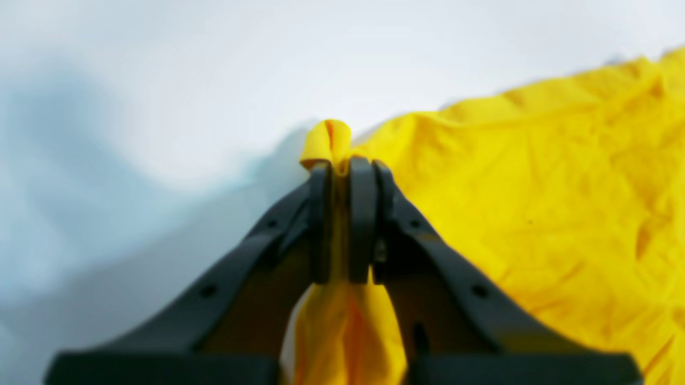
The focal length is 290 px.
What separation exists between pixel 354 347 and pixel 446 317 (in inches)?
2.50

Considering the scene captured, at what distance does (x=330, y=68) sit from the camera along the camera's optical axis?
0.415ft

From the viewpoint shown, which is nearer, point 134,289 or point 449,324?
point 449,324

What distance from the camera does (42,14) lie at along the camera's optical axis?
0.398 ft

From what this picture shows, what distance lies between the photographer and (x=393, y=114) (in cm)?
12.7

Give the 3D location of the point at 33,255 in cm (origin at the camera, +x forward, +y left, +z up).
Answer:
(11.0, 12.1, -2.3)

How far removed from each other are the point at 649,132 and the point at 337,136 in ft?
0.494

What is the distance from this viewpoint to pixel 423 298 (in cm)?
7.6

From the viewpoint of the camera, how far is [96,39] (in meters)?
0.121

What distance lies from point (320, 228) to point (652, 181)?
0.522 ft

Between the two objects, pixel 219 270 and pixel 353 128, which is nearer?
pixel 219 270

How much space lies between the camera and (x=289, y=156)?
122 millimetres

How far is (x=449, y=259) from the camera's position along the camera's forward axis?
0.234 ft

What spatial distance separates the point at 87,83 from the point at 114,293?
0.284 ft

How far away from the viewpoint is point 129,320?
0.109 metres

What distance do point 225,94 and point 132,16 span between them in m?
0.054

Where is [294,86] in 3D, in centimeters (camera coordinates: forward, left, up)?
(12.4, 2.3, 4.6)

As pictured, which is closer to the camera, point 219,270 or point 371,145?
point 219,270

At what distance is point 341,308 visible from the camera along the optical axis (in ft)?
0.367

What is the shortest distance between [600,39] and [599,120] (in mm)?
44

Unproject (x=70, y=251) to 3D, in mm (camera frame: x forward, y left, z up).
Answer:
(111, 107, -22)
